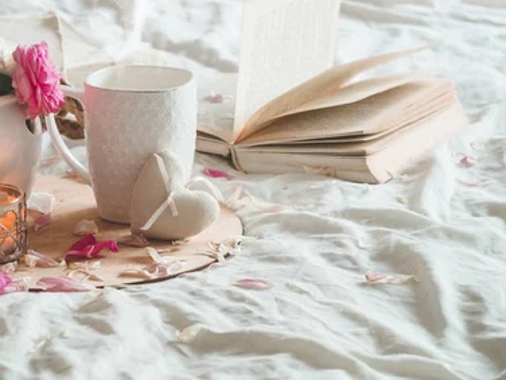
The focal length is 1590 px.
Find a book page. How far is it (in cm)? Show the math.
Position in the image: (357, 115)
Endpoints: (238, 144), (451, 90)
Size in pixels = √((451 − 238)² + (144 − 90)²) = 220 px
Physical size ≈ 17.6 cm
Depth = focal length × physical size / size in pixels = 1590 × 17.6 / 220 = 127.2 cm
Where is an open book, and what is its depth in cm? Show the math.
Position in the image: (322, 96)
Endpoints: (222, 74), (446, 136)
Size in pixels = √((446 − 222)² + (136 − 74)²) = 232 px
Physical size ≈ 18.7 cm
Depth = focal length × physical size / size in pixels = 1590 × 18.7 / 232 = 128.2 cm
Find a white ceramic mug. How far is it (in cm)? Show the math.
Position in the image: (131, 128)
Endpoints: (94, 196), (171, 68)
Size in pixels = √((171 − 94)² + (196 − 68)²) = 149 px
Physical size ≈ 10.2 cm
Depth = focal length × physical size / size in pixels = 1590 × 10.2 / 149 = 108.8 cm
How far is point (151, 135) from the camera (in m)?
1.08
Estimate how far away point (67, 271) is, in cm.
103.0
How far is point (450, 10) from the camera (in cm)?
172.3
